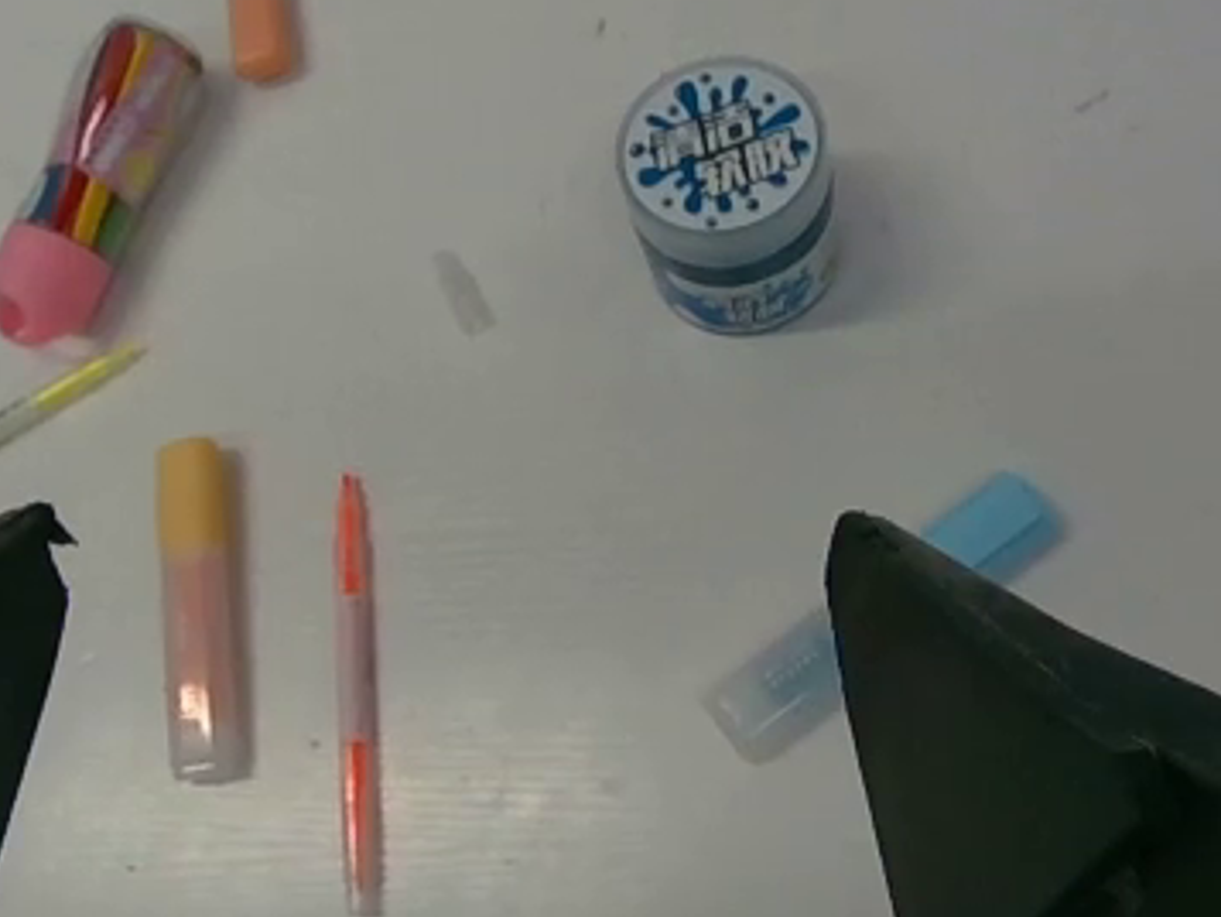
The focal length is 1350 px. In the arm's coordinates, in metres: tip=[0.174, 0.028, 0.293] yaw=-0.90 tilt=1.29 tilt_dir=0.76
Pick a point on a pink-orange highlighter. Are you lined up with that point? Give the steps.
Pink-orange highlighter: pixel (206, 733)
Going straight down, the gripper lands at: (754, 799)
Error right in the image ~ -0.175 m
Error up in the image ~ 0.024 m
Image right, in the arm's axes = (cos(yaw), sin(yaw)) = (cos(-0.90), sin(-0.90)) = (0.622, -0.783)
Image up, in the arm's axes = (-sin(yaw), cos(yaw)) = (0.783, 0.622)
Move = error right * image right + error up * image up = -0.175 * (0.622, -0.783) + 0.024 * (0.783, 0.622) = (-0.090, 0.152) m
Target = tip + move = (0.174, 0.028) + (-0.090, 0.152) = (0.084, 0.180) m
Distance to move = sqrt((-0.090)**2 + 0.152**2) = 0.177 m
Lined up (within 0.02 m)? 0.177 >= 0.02, so no
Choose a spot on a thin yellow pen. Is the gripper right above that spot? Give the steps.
Thin yellow pen: pixel (94, 374)
Going straight down, the gripper lands at: (754, 799)
Error right in the image ~ -0.241 m
Error up in the image ~ 0.163 m
Image right, in the arm's axes = (cos(yaw), sin(yaw)) = (cos(-0.90), sin(-0.90)) = (0.622, -0.783)
Image up, in the arm's axes = (-sin(yaw), cos(yaw)) = (0.783, 0.622)
Move = error right * image right + error up * image up = -0.241 * (0.622, -0.783) + 0.163 * (0.783, 0.622) = (-0.022, 0.290) m
Target = tip + move = (0.174, 0.028) + (-0.022, 0.290) = (0.152, 0.318) m
Distance to move = sqrt((-0.022)**2 + 0.290**2) = 0.291 m
Lined up (within 0.02 m)? 0.291 >= 0.02, so no
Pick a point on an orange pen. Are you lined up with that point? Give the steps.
Orange pen: pixel (350, 538)
Going straight down, the gripper lands at: (754, 799)
Error right in the image ~ -0.130 m
Error up in the image ~ 0.088 m
Image right, in the arm's axes = (cos(yaw), sin(yaw)) = (cos(-0.90), sin(-0.90)) = (0.622, -0.783)
Image up, in the arm's axes = (-sin(yaw), cos(yaw)) = (0.783, 0.622)
Move = error right * image right + error up * image up = -0.130 * (0.622, -0.783) + 0.088 * (0.783, 0.622) = (-0.012, 0.157) m
Target = tip + move = (0.174, 0.028) + (-0.012, 0.157) = (0.162, 0.185) m
Distance to move = sqrt((-0.012)**2 + 0.157**2) = 0.157 m
Lined up (within 0.02 m)? 0.157 >= 0.02, so no
